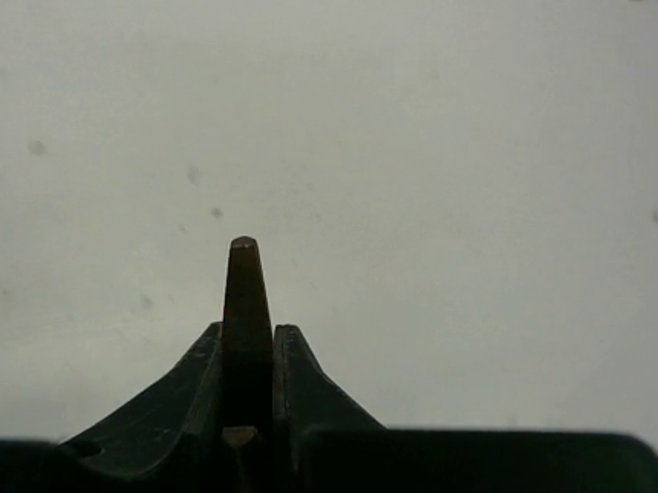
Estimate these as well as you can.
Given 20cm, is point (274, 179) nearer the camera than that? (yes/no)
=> no
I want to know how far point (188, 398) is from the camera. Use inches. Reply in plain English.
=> Point (188, 398) has a depth from the camera of 3.6in.
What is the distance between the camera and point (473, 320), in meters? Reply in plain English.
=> The camera sees point (473, 320) at a depth of 0.442m.
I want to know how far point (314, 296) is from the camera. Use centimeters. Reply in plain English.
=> Measured from the camera, point (314, 296) is 38.2cm away.
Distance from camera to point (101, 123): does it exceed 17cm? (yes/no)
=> yes
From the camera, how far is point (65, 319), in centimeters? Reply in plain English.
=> In camera coordinates, point (65, 319) has a depth of 30.6cm.
